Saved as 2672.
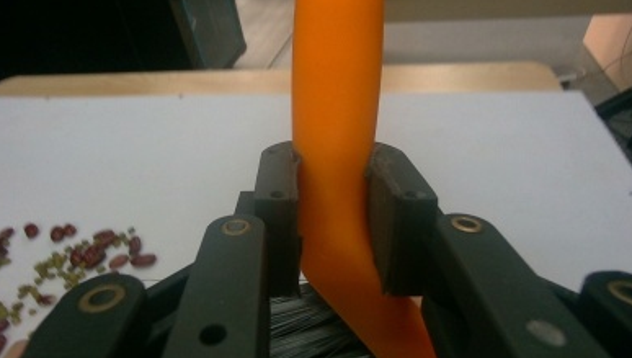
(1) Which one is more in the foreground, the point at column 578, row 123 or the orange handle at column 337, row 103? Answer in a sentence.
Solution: Between the point at column 578, row 123 and the orange handle at column 337, row 103, the one that comes first in depth is the orange handle at column 337, row 103.
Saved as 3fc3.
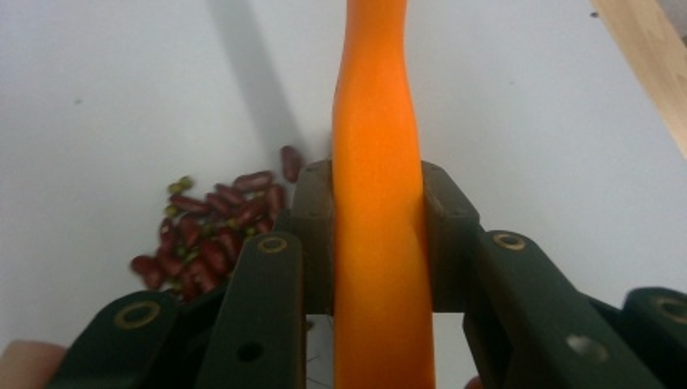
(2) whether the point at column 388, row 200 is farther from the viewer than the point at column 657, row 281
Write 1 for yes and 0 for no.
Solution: 0
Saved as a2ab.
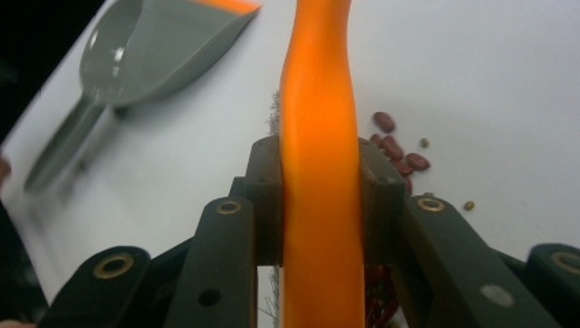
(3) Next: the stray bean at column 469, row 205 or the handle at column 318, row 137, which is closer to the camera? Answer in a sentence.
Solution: Looking at the stray bean at column 469, row 205 and the handle at column 318, row 137, what sits nearer the lens is the handle.
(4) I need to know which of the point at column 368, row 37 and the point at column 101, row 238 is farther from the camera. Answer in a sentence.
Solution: Of the point at column 368, row 37 and the point at column 101, row 238, the one sitting further away is the point at column 101, row 238.
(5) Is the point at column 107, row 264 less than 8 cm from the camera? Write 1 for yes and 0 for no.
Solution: 1
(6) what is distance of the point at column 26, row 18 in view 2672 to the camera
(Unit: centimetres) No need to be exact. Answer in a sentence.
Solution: The range from the camera to the point at column 26, row 18 in view 2672 is 117 cm.
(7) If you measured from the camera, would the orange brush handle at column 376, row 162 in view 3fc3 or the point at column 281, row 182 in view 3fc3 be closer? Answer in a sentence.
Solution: Measured from the camera, the closer of the orange brush handle at column 376, row 162 in view 3fc3 and the point at column 281, row 182 in view 3fc3 is the orange brush handle at column 376, row 162 in view 3fc3.
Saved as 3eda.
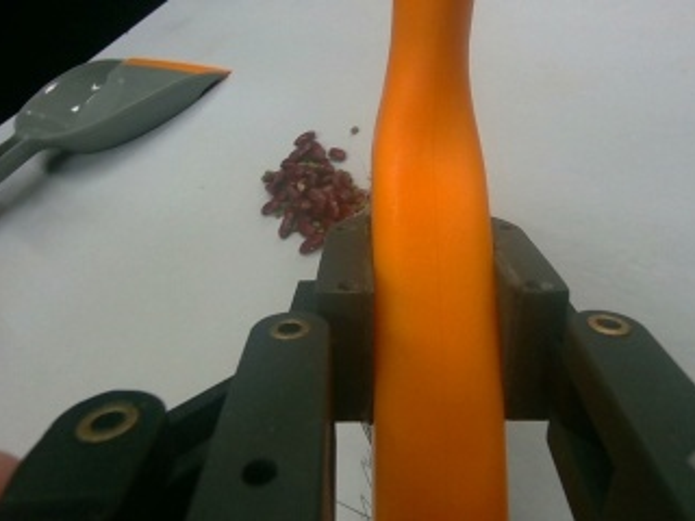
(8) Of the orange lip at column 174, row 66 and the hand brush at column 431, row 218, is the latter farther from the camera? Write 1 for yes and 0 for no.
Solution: 0
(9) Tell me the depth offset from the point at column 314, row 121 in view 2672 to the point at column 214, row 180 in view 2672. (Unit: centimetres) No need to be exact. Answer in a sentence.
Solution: The point at column 214, row 180 in view 2672 is more remote from the camera than the point at column 314, row 121 in view 2672 by 20 cm.
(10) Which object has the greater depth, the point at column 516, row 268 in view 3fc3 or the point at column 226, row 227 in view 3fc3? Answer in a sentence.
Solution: Between the point at column 226, row 227 in view 3fc3 and the point at column 516, row 268 in view 3fc3, the one that lies farther from the camera is the point at column 226, row 227 in view 3fc3.
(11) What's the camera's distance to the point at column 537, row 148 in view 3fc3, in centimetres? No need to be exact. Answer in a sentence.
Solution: The distance between the lens and the point at column 537, row 148 in view 3fc3 is 19 cm.
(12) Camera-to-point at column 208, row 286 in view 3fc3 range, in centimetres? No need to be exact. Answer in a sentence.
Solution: The point at column 208, row 286 in view 3fc3 has a depth from the camera of 13 cm.
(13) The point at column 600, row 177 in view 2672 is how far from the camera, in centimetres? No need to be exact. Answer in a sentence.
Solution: The point at column 600, row 177 in view 2672 appears at a camera distance of 25 cm.
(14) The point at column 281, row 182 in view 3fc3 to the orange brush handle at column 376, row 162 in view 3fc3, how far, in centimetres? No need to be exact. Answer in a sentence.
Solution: The 3D distance between the point at column 281, row 182 in view 3fc3 and the orange brush handle at column 376, row 162 in view 3fc3 comes to 8 cm.
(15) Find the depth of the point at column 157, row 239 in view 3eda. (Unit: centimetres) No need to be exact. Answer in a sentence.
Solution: From the lens, the point at column 157, row 239 in view 3eda is about 31 cm away.
